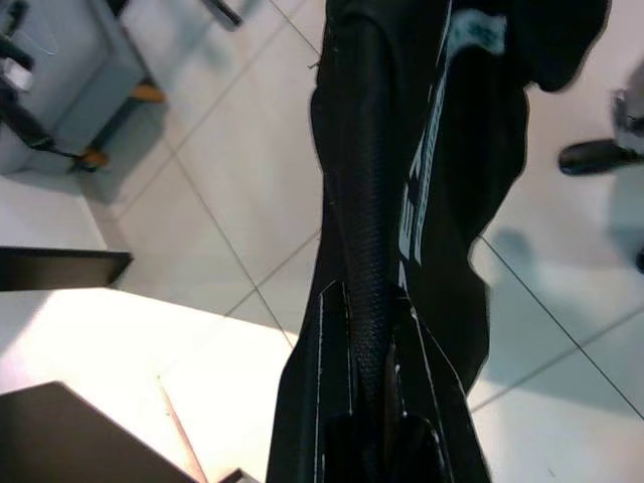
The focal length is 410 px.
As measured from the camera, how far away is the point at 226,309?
114.2 centimetres

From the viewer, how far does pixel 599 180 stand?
31.97 inches

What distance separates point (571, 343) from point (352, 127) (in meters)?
0.895

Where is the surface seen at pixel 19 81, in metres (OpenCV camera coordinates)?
(-0.778, -0.402, 1.026)

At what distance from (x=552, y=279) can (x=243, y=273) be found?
2.482ft

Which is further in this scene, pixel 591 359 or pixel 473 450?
pixel 591 359

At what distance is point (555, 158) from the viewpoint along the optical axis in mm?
841

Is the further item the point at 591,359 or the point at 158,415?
the point at 158,415

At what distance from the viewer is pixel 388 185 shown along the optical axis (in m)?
0.087

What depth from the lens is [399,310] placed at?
8.2 centimetres

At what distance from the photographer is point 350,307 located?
81mm

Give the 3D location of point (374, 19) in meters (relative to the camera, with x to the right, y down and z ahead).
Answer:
(0.012, -0.054, 0.099)

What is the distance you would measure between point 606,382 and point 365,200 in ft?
3.014

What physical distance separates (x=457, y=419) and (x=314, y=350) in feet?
0.086

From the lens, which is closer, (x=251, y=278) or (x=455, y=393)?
(x=455, y=393)

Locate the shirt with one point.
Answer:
[443, 200]

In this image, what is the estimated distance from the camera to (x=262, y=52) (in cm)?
117.5

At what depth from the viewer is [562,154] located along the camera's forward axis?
822 millimetres
